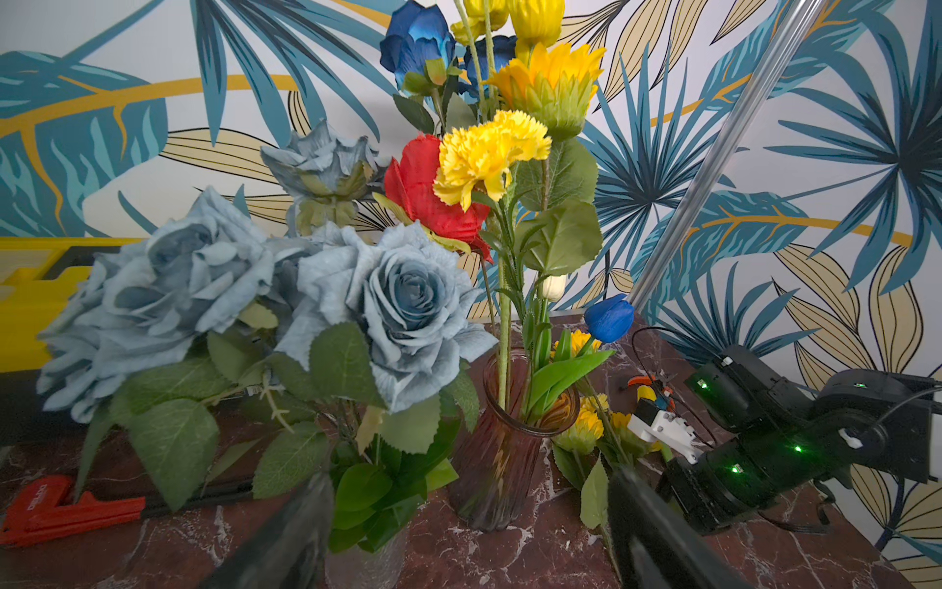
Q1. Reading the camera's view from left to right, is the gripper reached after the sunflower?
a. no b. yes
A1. a

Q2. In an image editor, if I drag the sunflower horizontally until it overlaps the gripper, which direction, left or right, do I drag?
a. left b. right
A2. a

